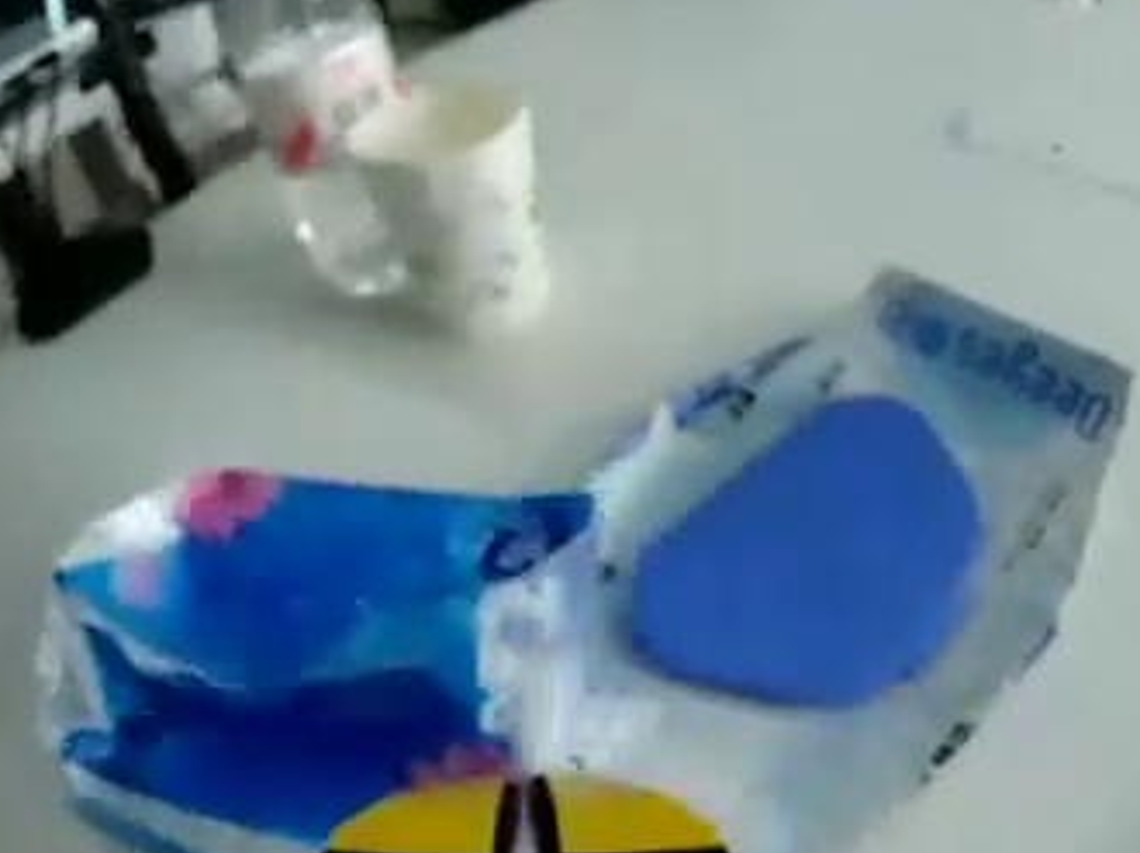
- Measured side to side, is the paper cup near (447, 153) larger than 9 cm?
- No.
